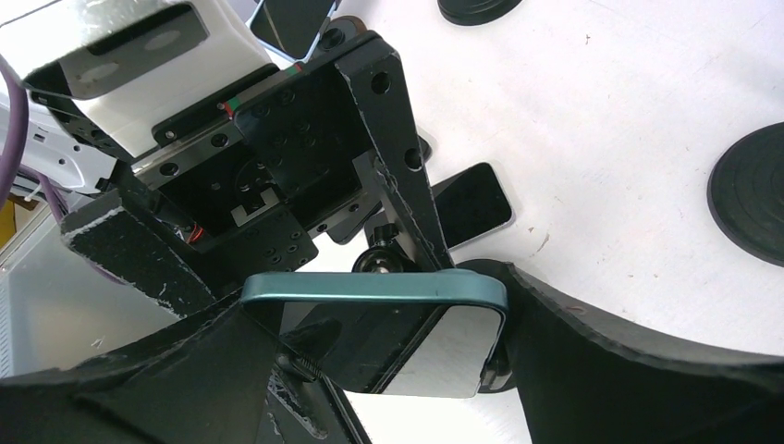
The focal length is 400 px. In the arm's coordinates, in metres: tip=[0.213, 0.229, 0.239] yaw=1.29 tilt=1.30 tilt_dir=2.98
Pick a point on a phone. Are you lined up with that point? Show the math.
Phone: at (370, 289)
Spot straight below the gripper: (502, 340)
Offset right in the image ≈ 0.010 m (measured in the arm's xy plane; from this camera angle, the point appears left of the landing spot)
Offset up in the image ≈ -0.015 m (measured in the arm's xy plane; from this camera angle, the point appears above the landing spot)
Image right, in the arm's axes = (cos(yaw), sin(yaw)) = (cos(1.29), sin(1.29)) = (0.277, 0.961)
Image up, in the arm's axes = (-sin(yaw), cos(yaw)) = (-0.961, 0.277)
Move = offset right × image right + offset up × image up = 0.010 × (0.277, 0.961) + (-0.015) × (-0.961, 0.277) = (0.017, 0.005) m
New position = tip + move = (0.213, 0.229) + (0.017, 0.005) = (0.230, 0.234) m
Length of the move = √(0.017² + 0.005²) = 0.018 m
Lined up (within 0.02 m)? 0.018 < 0.02, so yes
